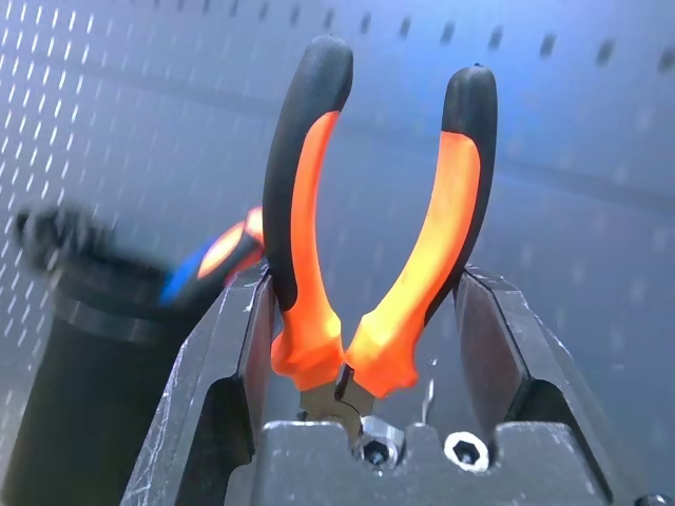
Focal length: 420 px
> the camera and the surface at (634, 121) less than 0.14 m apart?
no
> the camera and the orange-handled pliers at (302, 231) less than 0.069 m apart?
no
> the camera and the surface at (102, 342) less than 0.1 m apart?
no
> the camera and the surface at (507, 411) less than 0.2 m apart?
yes
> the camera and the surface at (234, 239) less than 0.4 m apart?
yes
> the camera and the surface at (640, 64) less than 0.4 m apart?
yes
